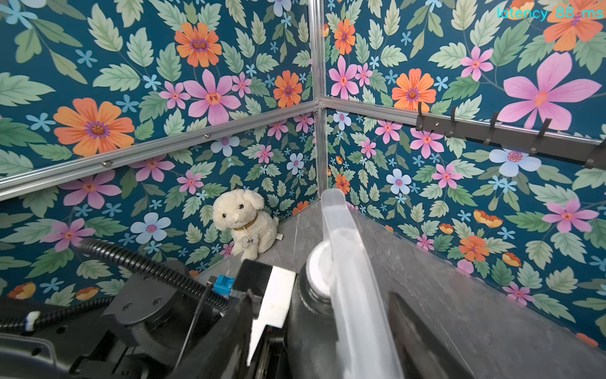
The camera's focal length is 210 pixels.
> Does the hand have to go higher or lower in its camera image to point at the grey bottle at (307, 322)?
down
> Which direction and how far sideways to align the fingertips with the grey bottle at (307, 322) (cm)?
0.4 cm to the left
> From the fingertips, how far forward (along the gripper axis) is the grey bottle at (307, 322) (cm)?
2.5 cm
